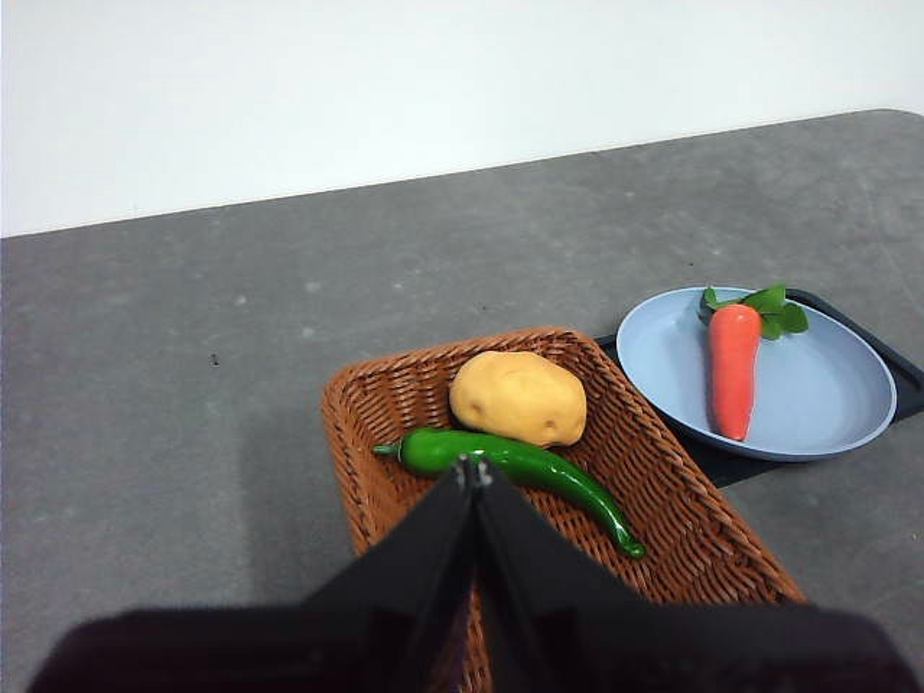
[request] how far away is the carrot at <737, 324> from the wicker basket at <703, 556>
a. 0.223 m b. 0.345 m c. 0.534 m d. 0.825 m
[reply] a.
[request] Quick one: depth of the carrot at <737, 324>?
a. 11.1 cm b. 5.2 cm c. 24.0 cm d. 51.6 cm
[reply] d.
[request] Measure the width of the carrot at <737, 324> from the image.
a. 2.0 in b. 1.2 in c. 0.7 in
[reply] b.
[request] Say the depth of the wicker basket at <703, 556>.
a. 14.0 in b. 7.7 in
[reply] a.
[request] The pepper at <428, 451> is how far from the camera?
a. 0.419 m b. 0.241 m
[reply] a.
